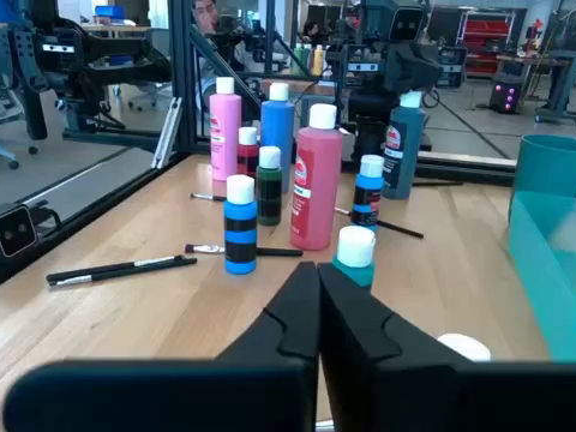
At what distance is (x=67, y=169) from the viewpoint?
9.843ft

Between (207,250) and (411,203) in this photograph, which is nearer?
(207,250)

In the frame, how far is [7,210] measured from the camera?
0.39 metres

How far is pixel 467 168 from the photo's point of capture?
2.438ft

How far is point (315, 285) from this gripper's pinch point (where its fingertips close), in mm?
21

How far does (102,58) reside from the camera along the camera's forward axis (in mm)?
761

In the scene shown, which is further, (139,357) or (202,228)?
(202,228)

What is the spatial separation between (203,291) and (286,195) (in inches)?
10.46

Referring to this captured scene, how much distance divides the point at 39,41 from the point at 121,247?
1.521 feet

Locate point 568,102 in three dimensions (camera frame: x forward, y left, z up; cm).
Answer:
(477.4, -343.7, 139.0)

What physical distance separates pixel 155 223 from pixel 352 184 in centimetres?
33.5

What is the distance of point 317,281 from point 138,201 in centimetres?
52.4

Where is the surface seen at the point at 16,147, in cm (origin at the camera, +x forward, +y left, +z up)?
(334.1, 237.6, 60.2)

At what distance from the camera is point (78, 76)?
28.17 inches

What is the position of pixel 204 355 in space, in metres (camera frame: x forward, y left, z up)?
(0.304, 0.065, -0.109)

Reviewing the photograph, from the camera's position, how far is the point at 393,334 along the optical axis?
0.07m

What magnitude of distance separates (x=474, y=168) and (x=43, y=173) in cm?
308.3

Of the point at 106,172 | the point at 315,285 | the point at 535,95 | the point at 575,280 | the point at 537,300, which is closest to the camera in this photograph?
the point at 315,285

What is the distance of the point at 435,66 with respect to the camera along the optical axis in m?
0.47

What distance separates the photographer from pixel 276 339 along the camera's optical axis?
6.4cm

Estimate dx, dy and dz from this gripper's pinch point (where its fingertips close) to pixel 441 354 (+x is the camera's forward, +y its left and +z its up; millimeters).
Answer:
(-49, -15, -4)

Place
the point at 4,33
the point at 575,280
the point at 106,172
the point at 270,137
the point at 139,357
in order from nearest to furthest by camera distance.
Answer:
the point at 139,357, the point at 575,280, the point at 270,137, the point at 4,33, the point at 106,172

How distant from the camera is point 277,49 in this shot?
2241 millimetres

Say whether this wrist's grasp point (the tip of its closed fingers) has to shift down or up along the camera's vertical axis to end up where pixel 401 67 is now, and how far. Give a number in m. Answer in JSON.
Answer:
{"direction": "up", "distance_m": 0.213}

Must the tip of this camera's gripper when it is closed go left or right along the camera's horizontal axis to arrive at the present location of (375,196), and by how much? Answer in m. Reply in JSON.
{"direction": "right", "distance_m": 0.097}

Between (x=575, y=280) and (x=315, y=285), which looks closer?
(x=315, y=285)

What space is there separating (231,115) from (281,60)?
5.981ft
